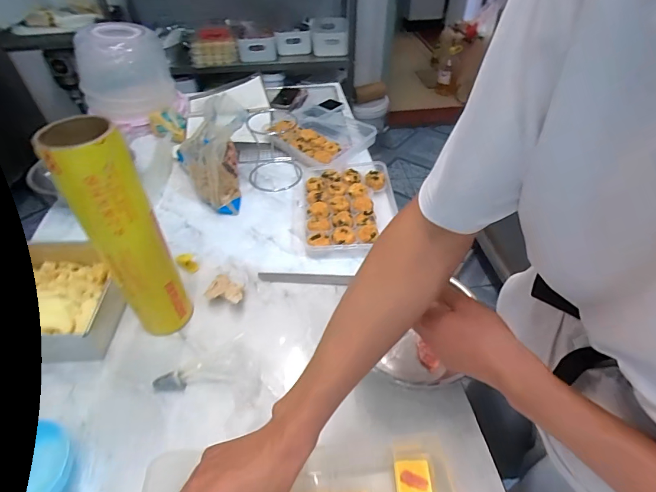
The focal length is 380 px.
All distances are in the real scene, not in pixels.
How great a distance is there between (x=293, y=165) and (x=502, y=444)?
32.23 inches

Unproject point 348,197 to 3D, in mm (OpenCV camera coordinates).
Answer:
(49, -113, 888)

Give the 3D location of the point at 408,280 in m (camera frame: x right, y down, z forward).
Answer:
(0.077, 0.033, 0.366)

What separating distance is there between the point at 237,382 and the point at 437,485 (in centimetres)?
31.4

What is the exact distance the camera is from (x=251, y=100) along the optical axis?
125.6 centimetres

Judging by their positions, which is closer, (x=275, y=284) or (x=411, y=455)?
(x=411, y=455)

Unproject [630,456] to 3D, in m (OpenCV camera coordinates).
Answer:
(0.223, 0.154, 0.281)

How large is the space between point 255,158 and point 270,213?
0.816 ft

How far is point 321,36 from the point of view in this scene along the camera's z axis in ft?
6.40

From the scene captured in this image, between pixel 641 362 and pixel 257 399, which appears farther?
pixel 257 399

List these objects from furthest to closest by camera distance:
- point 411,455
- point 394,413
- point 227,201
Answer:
1. point 227,201
2. point 394,413
3. point 411,455

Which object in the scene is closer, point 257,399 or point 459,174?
point 459,174

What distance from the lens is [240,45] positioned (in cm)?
182.5

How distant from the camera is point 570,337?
1.300 feet

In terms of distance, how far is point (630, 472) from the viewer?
27.8cm

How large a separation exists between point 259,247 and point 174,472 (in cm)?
46.5

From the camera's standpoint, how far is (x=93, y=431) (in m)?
0.55

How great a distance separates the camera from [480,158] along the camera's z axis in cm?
27.9

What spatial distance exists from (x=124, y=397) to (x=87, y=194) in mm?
323

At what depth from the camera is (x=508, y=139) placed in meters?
0.26

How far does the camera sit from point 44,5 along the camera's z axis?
1.77 m

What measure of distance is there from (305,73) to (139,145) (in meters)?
1.19

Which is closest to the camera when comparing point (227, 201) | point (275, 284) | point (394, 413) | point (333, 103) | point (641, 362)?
point (641, 362)
